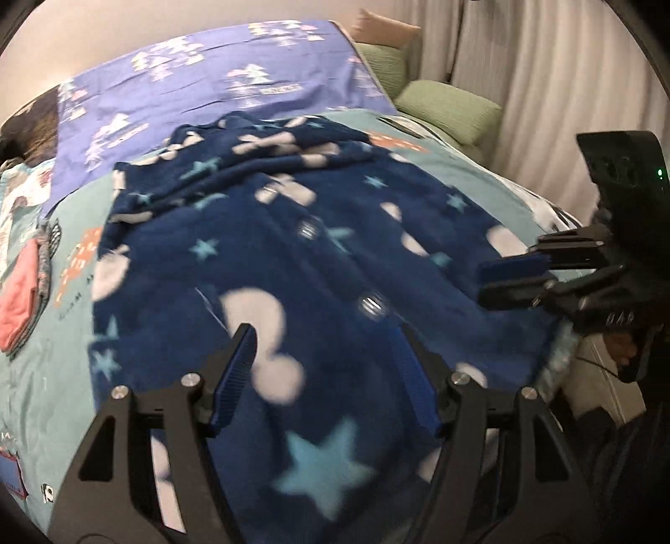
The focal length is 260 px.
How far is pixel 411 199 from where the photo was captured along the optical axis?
25.9 centimetres

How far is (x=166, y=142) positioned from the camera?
22.31 inches

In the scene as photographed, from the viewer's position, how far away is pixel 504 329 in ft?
0.523

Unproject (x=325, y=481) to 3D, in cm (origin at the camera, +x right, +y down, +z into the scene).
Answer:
(0.0, 10.8, 9.4)

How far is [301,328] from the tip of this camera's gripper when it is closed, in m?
0.026

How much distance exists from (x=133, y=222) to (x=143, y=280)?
10.5 cm

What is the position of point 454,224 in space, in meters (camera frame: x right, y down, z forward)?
(0.130, -0.040, 0.234)

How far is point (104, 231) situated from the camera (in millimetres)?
199

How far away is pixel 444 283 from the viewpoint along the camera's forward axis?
18.7cm

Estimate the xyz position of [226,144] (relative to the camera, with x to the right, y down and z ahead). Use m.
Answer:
(-0.128, -0.157, 0.295)

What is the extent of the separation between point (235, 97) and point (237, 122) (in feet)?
1.543

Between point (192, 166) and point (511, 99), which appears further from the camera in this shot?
point (511, 99)

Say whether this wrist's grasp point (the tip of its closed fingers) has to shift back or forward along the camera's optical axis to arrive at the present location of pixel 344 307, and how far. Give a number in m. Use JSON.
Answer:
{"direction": "forward", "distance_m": 0.028}

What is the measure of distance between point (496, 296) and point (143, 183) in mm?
360

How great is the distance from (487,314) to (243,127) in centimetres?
43.1

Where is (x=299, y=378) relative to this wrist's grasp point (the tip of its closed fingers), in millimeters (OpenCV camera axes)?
(-14, 29, 2)

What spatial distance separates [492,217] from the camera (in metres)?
0.247

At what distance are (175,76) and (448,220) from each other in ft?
3.734

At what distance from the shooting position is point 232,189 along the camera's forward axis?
261 mm

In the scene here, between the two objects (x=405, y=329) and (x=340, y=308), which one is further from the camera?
(x=340, y=308)

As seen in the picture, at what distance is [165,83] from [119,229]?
948 mm

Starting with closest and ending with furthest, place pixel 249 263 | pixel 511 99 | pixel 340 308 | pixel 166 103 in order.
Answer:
pixel 340 308
pixel 249 263
pixel 166 103
pixel 511 99

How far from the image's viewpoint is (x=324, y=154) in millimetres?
317

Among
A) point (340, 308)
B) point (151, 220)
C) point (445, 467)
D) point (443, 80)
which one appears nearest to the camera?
point (445, 467)

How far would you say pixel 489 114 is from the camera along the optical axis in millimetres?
824

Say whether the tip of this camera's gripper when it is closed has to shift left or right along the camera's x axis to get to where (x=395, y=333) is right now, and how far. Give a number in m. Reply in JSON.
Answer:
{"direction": "right", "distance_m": 0.032}

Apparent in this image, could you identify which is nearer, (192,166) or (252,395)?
(252,395)
